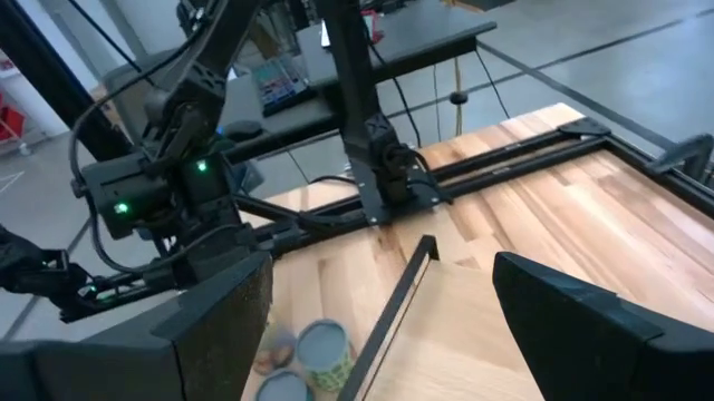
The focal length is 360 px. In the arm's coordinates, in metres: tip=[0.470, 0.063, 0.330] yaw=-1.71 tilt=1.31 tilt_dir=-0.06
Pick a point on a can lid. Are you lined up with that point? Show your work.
Can lid: pixel (324, 343)
Spot straight below the gripper: below the picture
Offset right in the picture ≈ -0.130 m
Offset up in the picture ≈ 0.167 m
Picture right, in the arm's axes = (cos(yaw), sin(yaw)) = (cos(-1.71), sin(-1.71)) = (-0.139, -0.990)
Picture up, in the arm's axes = (-sin(yaw), cos(yaw)) = (0.990, -0.139)
Move = offset right × picture right + offset up × picture up = -0.130 × (-0.139, -0.990) + 0.167 × (0.990, -0.139) = (0.183, 0.105) m
Goal = tip + move = (0.470, 0.063) + (0.183, 0.105) = (0.653, 0.168) m
Length of the move = √(0.183² + 0.105²) = 0.211 m
Lined up (within 0.02 m)? 0.211 ≥ 0.02, so no
